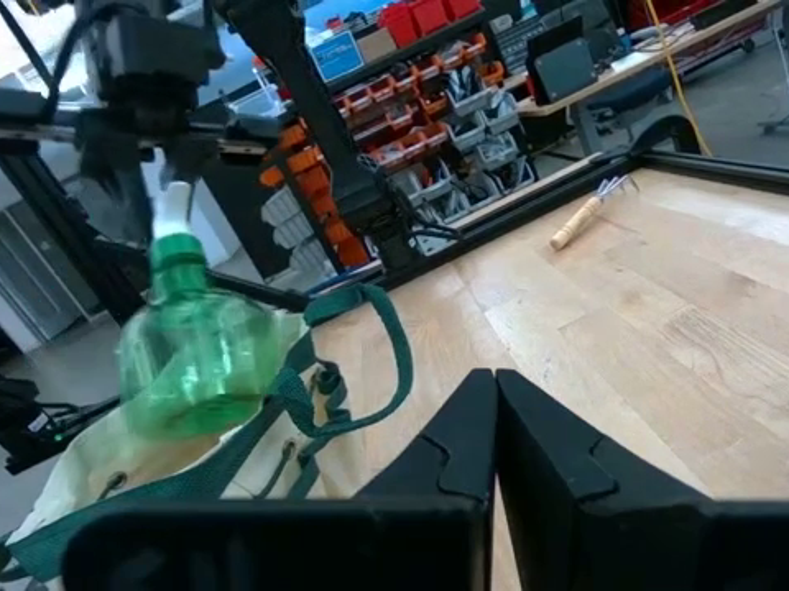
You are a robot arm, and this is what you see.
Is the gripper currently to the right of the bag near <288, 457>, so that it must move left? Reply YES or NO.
YES

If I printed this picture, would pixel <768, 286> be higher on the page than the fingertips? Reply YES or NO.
YES

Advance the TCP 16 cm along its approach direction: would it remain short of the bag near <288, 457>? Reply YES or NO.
NO

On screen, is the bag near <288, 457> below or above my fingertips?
below

